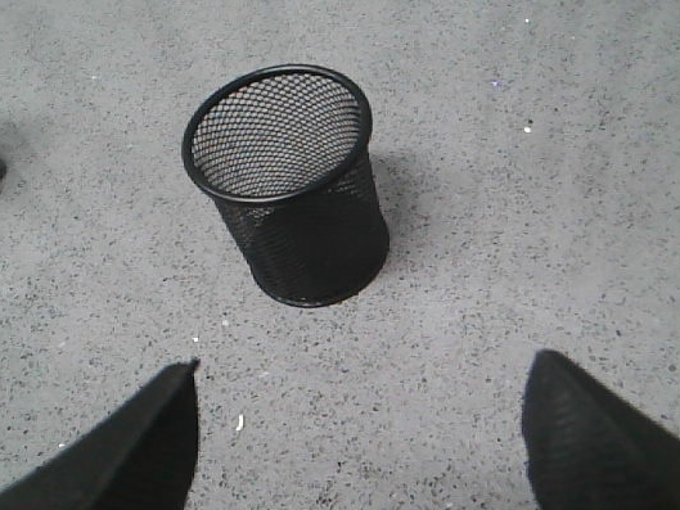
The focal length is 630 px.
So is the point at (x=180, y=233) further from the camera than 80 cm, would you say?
No
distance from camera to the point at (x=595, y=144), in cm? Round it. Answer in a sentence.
The z-distance from the camera to the point at (x=595, y=144) is 37 cm.
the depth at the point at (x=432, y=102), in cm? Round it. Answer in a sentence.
In camera coordinates, the point at (x=432, y=102) has a depth of 42 cm.
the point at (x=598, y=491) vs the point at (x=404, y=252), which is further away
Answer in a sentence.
Comparing the point at (x=404, y=252) and the point at (x=598, y=491), the more distant object is the point at (x=404, y=252).
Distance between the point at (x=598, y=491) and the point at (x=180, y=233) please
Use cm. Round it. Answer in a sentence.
Going straight from the point at (x=598, y=491) to the point at (x=180, y=233) covers 33 cm.
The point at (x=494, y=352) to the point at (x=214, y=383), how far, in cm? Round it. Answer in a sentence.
Taking depth into account, the point at (x=494, y=352) and the point at (x=214, y=383) are 14 cm apart.
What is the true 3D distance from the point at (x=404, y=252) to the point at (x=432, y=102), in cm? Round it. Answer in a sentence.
The distance of the point at (x=404, y=252) from the point at (x=432, y=102) is about 12 cm.
